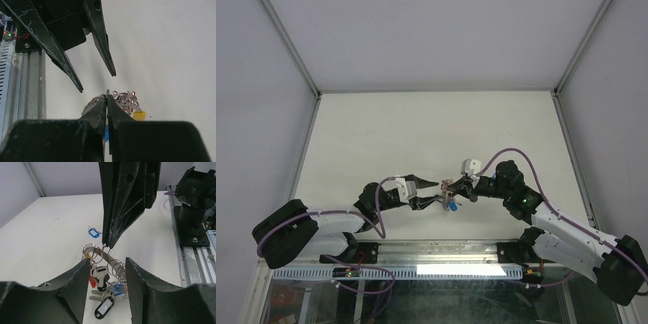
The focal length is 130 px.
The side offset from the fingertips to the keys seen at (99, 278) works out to 1.2 centimeters left.
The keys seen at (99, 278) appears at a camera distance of 19.4 centimeters.
